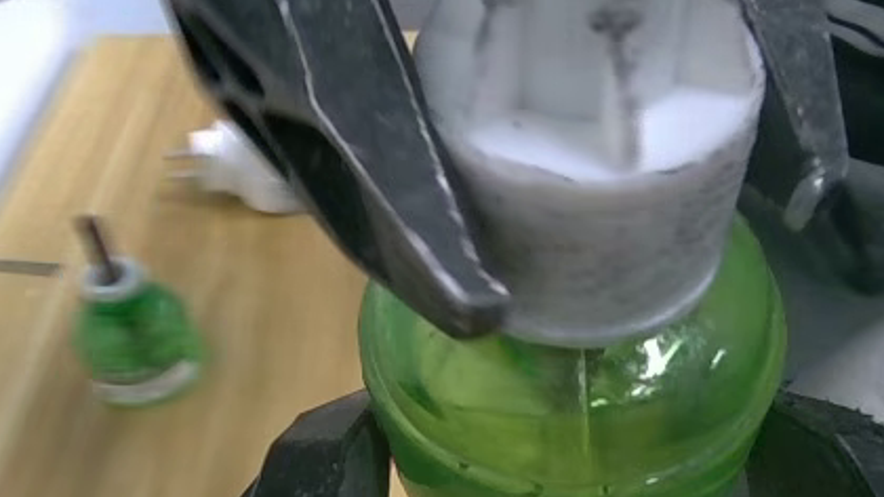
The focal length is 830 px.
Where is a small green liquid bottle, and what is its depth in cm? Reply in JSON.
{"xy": [565, 466], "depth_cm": 7.4}
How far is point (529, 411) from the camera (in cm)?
7.2
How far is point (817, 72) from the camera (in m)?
0.07
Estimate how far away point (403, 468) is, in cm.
8.6
